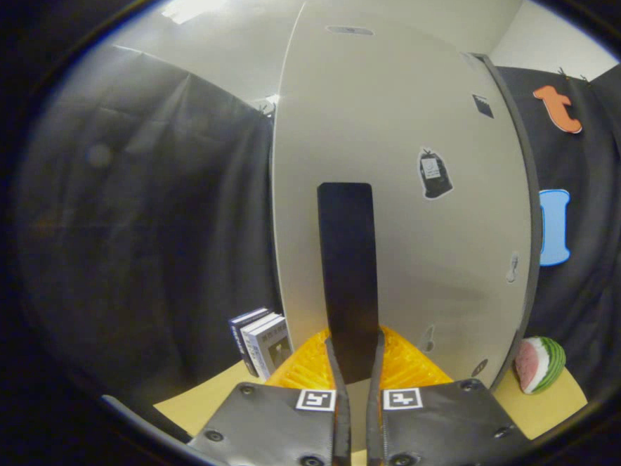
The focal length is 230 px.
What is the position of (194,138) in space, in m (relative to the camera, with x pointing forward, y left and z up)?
(0.758, 0.480, 0.413)

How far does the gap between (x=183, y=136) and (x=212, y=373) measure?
1026mm

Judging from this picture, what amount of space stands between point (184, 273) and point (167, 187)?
1.130 feet

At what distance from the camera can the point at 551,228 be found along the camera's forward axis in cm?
41.9

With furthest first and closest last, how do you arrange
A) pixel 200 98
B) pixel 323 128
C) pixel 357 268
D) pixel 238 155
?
pixel 238 155 > pixel 200 98 > pixel 323 128 > pixel 357 268

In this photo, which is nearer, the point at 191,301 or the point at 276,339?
the point at 276,339

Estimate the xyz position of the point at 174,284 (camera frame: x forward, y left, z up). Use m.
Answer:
(0.684, 0.485, -0.195)

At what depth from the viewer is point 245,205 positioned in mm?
996

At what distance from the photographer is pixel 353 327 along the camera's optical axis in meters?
0.118

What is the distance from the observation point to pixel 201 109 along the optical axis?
750 mm

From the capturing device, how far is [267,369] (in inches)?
21.67

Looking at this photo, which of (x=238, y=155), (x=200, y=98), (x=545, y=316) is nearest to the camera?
(x=545, y=316)

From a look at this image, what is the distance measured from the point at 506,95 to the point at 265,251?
3.441ft

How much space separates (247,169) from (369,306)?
3.380 ft

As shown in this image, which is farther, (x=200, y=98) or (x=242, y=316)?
(x=200, y=98)

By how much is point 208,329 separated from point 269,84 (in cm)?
233.0

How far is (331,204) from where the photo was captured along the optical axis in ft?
0.387

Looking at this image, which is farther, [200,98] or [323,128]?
[200,98]

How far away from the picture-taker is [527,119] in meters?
0.403

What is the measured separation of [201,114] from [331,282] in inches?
39.11

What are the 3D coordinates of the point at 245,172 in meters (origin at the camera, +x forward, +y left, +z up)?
(1.003, 0.309, 0.312)

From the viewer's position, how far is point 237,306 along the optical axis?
89.2cm

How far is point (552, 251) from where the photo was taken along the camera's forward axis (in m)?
0.420
